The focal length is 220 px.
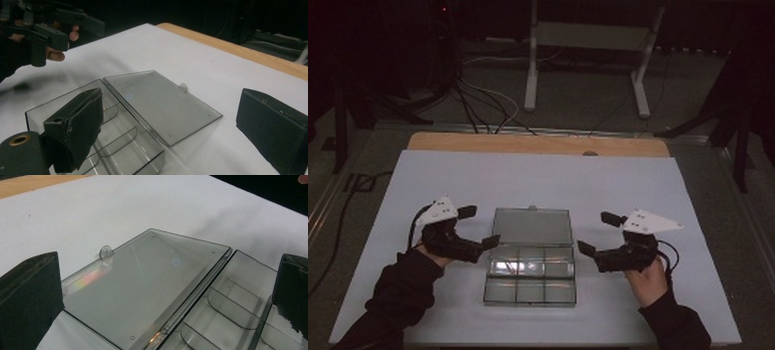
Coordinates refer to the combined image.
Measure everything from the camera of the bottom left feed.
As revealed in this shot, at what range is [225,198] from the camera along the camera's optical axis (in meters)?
0.477

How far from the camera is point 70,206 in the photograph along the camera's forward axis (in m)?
0.338

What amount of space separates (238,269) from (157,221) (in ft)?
0.468

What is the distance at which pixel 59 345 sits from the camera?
185mm

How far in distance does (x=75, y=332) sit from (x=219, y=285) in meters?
0.175

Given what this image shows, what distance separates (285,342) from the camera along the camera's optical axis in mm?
236

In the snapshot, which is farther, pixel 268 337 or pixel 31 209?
pixel 31 209

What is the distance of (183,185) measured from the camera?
19.06 inches

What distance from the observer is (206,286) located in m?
0.209

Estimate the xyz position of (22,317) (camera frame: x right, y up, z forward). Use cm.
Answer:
(-4.0, -1.7, 6.5)

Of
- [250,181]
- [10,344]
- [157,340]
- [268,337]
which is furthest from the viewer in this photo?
[250,181]

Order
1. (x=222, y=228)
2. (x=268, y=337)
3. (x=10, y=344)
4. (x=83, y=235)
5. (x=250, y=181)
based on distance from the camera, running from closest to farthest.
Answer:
(x=10, y=344), (x=268, y=337), (x=83, y=235), (x=222, y=228), (x=250, y=181)

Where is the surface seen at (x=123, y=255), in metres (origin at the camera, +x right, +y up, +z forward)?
(-0.039, 0.009, 0.281)

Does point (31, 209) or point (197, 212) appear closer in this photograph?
point (31, 209)

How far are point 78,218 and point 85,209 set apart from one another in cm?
2.8

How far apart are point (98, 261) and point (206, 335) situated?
0.146m

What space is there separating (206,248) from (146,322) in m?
0.161

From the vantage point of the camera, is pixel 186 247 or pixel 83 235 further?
pixel 186 247

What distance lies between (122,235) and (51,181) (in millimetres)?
222

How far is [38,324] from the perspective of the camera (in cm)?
7.3

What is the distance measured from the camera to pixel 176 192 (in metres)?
0.451

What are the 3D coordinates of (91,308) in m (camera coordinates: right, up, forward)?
(-0.062, -0.045, 0.217)

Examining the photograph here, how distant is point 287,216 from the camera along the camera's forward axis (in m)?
0.476
